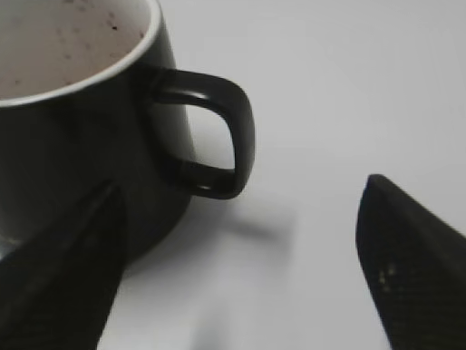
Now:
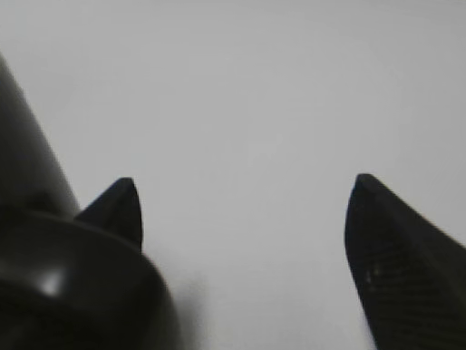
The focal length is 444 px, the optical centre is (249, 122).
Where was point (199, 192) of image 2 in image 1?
hidden
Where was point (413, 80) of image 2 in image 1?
[368, 13]
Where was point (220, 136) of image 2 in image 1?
[236, 58]
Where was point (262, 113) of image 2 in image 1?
[263, 42]
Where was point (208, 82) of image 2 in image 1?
[220, 24]
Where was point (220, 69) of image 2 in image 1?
[228, 14]
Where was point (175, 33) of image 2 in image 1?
out of view
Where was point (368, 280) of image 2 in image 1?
on the gripper
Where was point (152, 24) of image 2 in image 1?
out of view
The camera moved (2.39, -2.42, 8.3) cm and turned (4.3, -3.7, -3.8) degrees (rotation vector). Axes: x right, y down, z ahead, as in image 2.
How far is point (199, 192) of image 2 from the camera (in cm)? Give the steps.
Match in image 1: hidden, so can't triangulate
Estimated depth ≈ 16.5 cm
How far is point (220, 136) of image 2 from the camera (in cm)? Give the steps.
Match in image 1: (236, 58)
Lens distortion: small
Without the rotation = (236, 58) rotated by (-4.3, 3.7, 3.8) degrees = (268, 92)
Parallax in x = 268 - 220 = 48 px
Pixels from centre = 268 - 249 = 19 px
Depth = (focal length · move right - pixels from centre · move ahead) / parallax = (444 · 2.39 - 19 · 8.3) / 48 = (1061.16 - 157.7) / 48 = 903.46 / 48 = 18.8 cm
